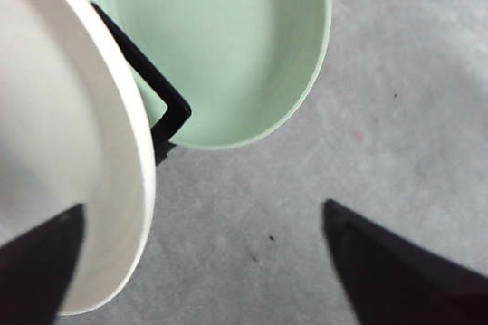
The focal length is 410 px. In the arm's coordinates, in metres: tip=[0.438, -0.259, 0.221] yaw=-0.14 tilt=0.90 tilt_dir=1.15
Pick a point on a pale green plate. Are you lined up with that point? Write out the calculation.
Pale green plate: at (208, 23)
Where the gripper would land if lowered vertically: (114, 301)
Error right in the picture ≈ 0.034 m
Error up in the picture ≈ 0.169 m
Picture right, in the arm's axes = (cos(yaw), sin(yaw)) = (cos(-0.14), sin(-0.14)) = (0.990, -0.140)
Picture up, in the arm's axes = (-sin(yaw), cos(yaw)) = (0.140, 0.990)
Move = error right × picture right + error up × picture up = 0.034 × (0.990, -0.140) + 0.169 × (0.140, 0.990) = (0.057, 0.163) m
Goal = tip + move = (0.438, -0.259) + (0.057, 0.163) = (0.495, -0.096) m
Length of the move = √(0.057² + 0.163²) = 0.173 m
Lined up (within 0.02 m)? 0.173 ≥ 0.02, so no
